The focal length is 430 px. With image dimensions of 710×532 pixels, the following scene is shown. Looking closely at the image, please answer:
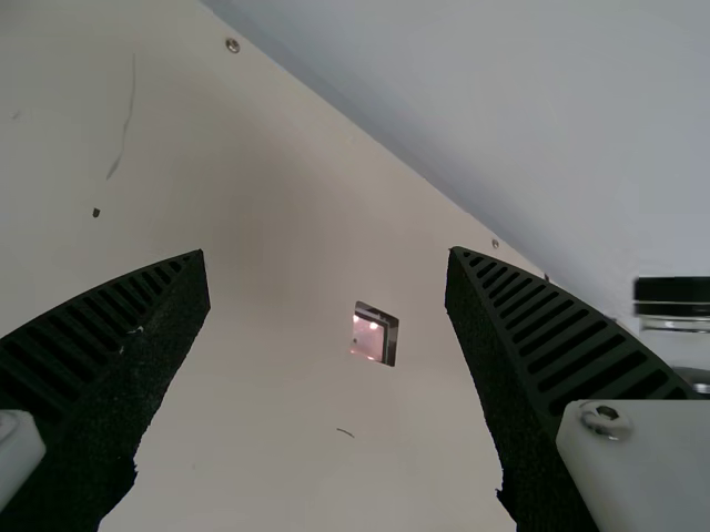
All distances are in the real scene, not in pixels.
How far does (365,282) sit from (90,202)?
253 mm

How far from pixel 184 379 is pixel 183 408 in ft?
0.06

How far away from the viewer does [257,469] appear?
31.4 centimetres

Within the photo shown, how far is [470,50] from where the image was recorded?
449 mm

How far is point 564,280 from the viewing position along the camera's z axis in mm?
807

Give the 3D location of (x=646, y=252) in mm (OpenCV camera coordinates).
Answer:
(461, -11, 679)

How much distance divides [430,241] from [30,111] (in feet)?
1.36

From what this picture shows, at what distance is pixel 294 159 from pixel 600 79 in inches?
13.28

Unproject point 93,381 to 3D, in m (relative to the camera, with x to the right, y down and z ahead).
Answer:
(-0.048, 0.023, 0.079)

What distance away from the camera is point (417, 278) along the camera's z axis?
0.51 meters

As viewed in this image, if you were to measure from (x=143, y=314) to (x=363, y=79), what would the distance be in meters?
0.45

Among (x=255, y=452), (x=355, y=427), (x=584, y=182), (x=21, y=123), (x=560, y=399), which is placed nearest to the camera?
(x=560, y=399)

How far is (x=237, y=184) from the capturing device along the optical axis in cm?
36.6

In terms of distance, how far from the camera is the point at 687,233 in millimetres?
622

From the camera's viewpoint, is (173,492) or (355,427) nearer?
(173,492)

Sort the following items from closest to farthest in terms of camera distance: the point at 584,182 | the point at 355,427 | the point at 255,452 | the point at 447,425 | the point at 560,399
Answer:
the point at 560,399 → the point at 255,452 → the point at 355,427 → the point at 447,425 → the point at 584,182

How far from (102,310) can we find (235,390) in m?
0.24

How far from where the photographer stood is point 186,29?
37.0 centimetres

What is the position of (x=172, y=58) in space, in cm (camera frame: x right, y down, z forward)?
(-15.0, -16.5, 35.2)

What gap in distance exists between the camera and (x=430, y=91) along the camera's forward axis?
1.634ft

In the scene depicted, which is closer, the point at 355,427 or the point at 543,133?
the point at 355,427

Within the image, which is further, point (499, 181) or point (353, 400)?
point (499, 181)

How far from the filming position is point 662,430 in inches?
2.52
